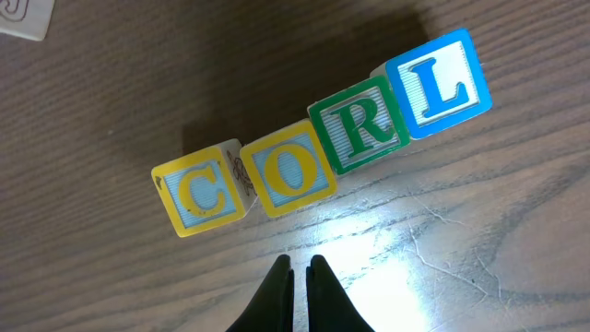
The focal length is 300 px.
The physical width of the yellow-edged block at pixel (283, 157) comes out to 3 centimetres.
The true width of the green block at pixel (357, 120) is 3 centimetres.
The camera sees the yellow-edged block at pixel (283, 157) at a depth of 11 centimetres.
